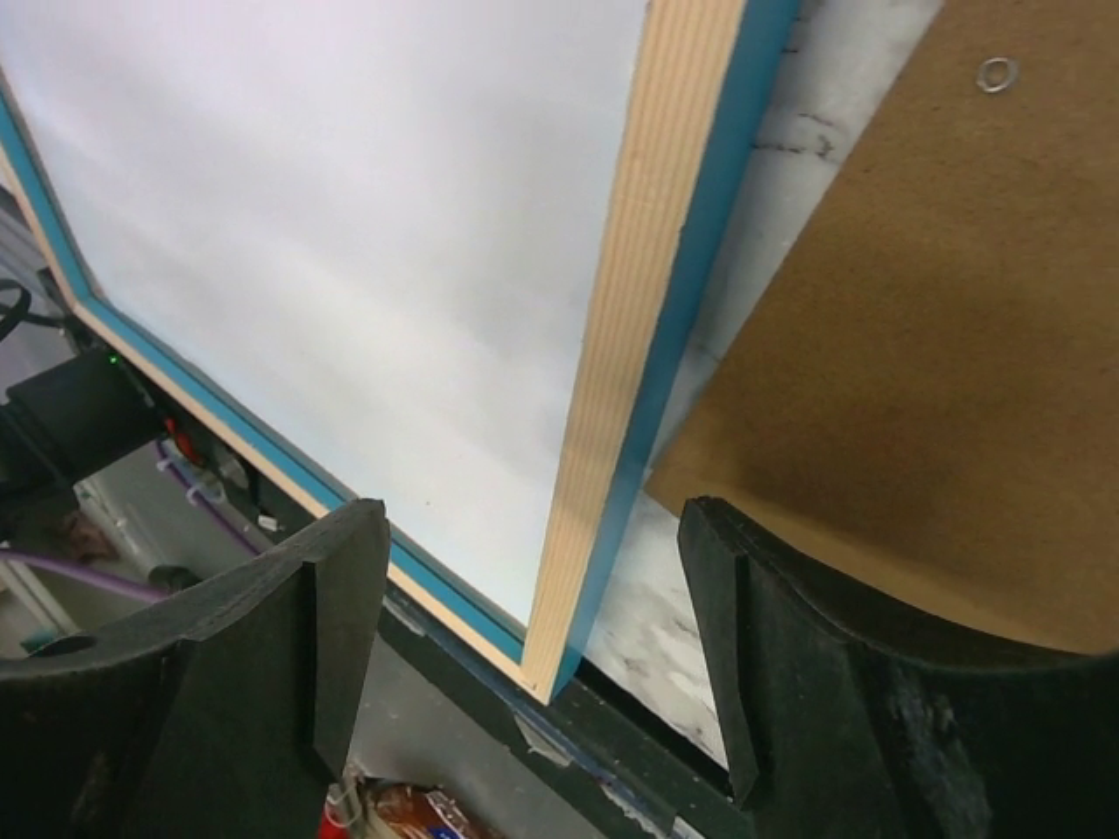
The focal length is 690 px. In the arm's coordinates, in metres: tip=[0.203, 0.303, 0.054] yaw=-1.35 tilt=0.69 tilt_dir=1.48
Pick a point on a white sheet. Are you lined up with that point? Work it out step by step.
White sheet: at (343, 200)
Spot straight below the gripper: (592, 463)
Gap right in the image ≈ -0.102 m
Gap up in the image ≈ 0.036 m
Image right, in the arm's axes = (cos(yaw), sin(yaw)) = (cos(-1.35), sin(-1.35)) = (0.219, -0.976)
Image up, in the arm's axes = (-sin(yaw), cos(yaw)) = (0.976, 0.219)
Move = gap right * image right + gap up * image up = -0.102 * (0.219, -0.976) + 0.036 * (0.976, 0.219) = (0.013, 0.107) m
New position = tip + move = (0.203, 0.303) + (0.013, 0.107) = (0.216, 0.410) m
Length of the move = sqrt(0.013^2 + 0.107^2) = 0.108 m
Lined up (within 0.02 m)? 0.108 >= 0.02, so no
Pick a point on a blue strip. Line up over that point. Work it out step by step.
Blue strip: at (743, 104)
Spot straight below the gripper: (592, 463)
Gap right in the image ≈ 0.022 m
Gap up in the image ≈ 0.081 m
Image right, in the arm's axes = (cos(yaw), sin(yaw)) = (cos(-1.35), sin(-1.35)) = (0.219, -0.976)
Image up, in the arm's axes = (-sin(yaw), cos(yaw)) = (0.976, 0.219)
Move = gap right * image right + gap up * image up = 0.022 * (0.219, -0.976) + 0.081 * (0.976, 0.219) = (0.084, -0.004) m
New position = tip + move = (0.203, 0.303) + (0.084, -0.004) = (0.287, 0.299) m
Length of the move = sqrt(0.084^2 + (-0.004)^2) = 0.084 m
Already lined up (within 0.02 m)? 0.084 >= 0.02, so no
